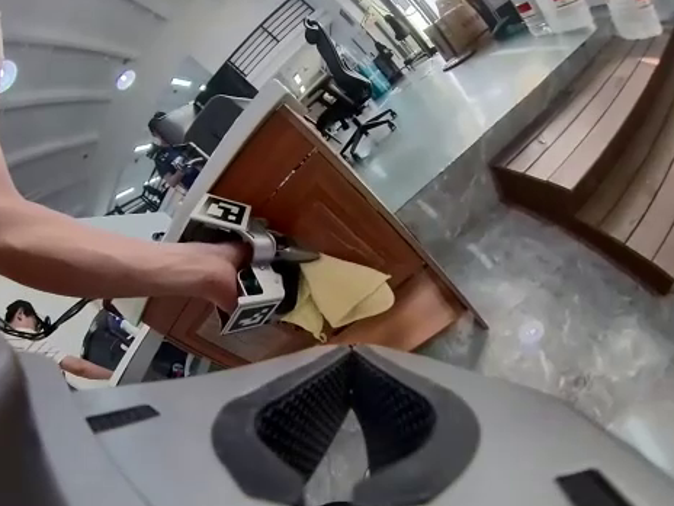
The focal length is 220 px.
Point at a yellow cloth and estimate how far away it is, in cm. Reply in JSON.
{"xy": [342, 292], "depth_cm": 33.6}
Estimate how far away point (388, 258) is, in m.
0.39
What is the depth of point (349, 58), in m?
4.60
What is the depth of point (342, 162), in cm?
30.3
